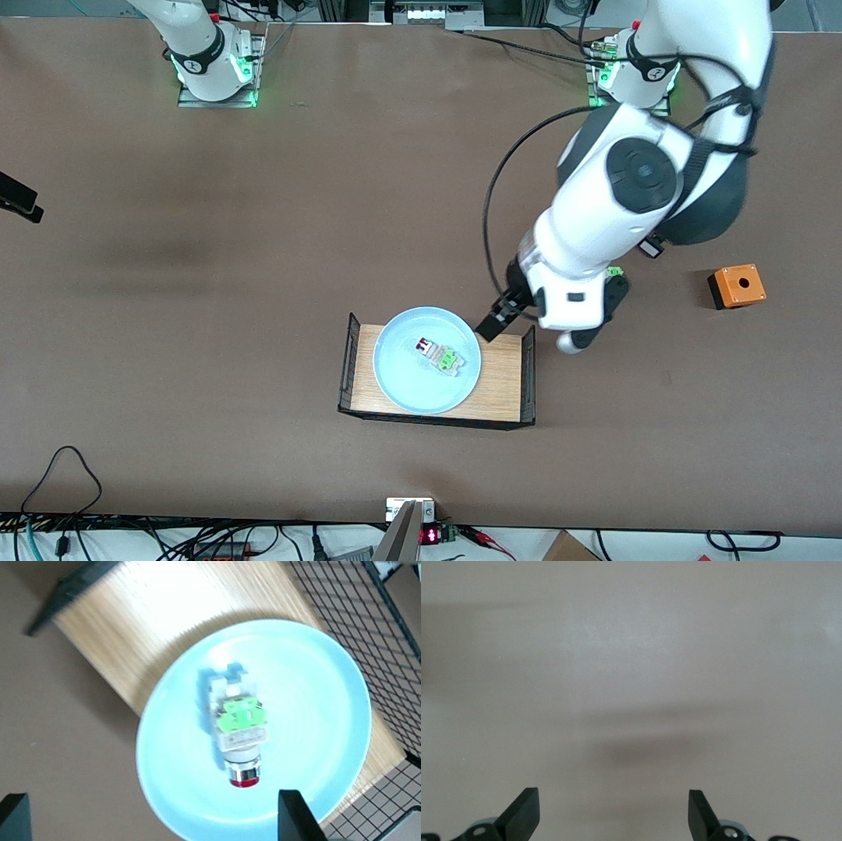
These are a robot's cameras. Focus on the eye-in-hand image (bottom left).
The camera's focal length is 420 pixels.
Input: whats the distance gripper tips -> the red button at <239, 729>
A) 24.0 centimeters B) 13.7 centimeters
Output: B
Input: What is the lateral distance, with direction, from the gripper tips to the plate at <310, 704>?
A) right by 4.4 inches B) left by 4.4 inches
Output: A
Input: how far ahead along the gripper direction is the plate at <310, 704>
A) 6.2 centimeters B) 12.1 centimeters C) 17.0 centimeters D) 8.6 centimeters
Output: C
